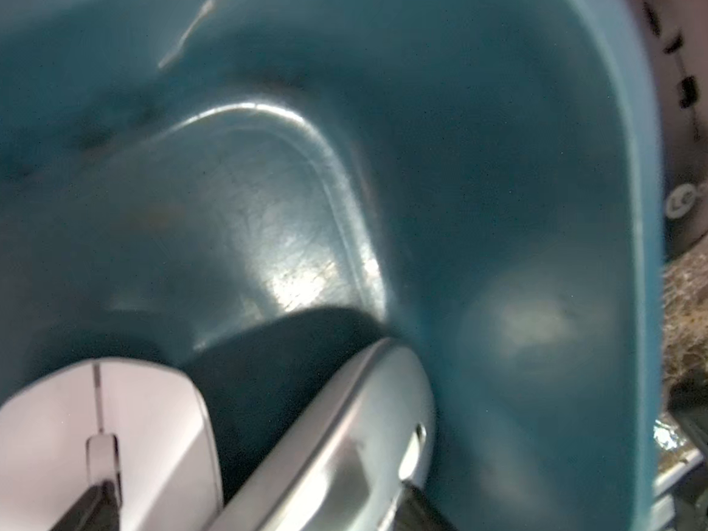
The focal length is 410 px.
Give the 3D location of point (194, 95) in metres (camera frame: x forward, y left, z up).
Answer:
(0.087, 0.036, 0.036)

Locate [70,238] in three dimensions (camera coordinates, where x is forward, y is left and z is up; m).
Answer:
(0.083, 0.066, 0.006)

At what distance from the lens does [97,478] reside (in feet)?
0.270

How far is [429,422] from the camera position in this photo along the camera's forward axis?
0.125m

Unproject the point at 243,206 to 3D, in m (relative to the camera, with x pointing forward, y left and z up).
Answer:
(0.102, 0.029, 0.014)

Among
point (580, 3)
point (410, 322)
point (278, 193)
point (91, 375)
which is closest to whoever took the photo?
point (580, 3)

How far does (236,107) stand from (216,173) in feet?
0.050

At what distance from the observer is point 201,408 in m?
0.097

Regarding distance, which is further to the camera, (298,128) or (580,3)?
(298,128)

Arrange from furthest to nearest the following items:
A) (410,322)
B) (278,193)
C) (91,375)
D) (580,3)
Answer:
(410,322), (278,193), (91,375), (580,3)

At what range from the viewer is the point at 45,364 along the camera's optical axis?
0.087 meters

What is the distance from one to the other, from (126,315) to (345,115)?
0.235 feet

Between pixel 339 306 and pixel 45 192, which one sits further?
pixel 339 306

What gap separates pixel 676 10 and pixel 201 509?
0.190 metres

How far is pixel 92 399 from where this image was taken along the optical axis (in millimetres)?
84

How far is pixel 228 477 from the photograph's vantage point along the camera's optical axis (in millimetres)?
122

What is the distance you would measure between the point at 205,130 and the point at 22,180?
0.042 m

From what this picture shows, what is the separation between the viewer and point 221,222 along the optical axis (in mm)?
100

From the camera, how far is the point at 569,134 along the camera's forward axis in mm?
73

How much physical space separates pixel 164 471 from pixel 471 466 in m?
0.085

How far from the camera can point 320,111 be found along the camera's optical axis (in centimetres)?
10.3

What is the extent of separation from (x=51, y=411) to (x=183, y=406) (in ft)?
0.101

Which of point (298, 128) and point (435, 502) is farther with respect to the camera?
point (435, 502)
